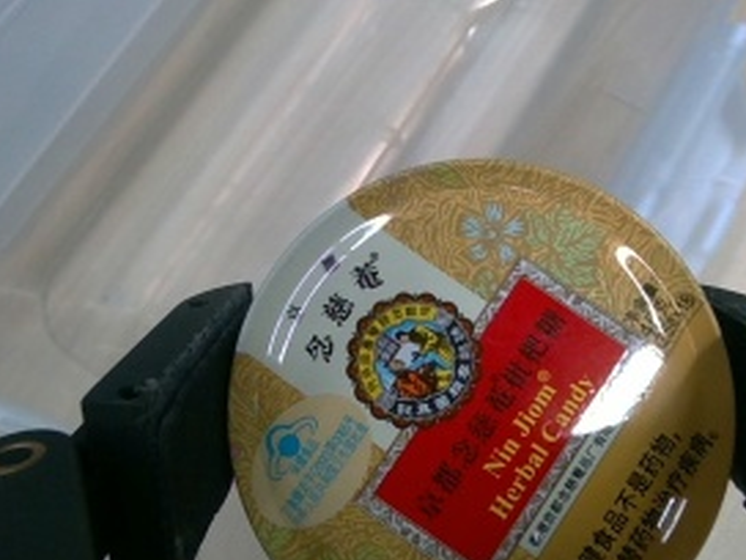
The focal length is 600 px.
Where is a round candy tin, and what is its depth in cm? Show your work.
Location: (484, 380)
Edges: (231, 387), (730, 387)
Apparent size = 730 - 231 = 499 px
Real size: about 6.7 cm
Depth = focal length * real size / apparent size = 600 * 6.7 / 499 = 8.1 cm
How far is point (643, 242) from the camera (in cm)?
7.9
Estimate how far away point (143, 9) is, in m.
0.277
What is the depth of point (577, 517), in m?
0.076
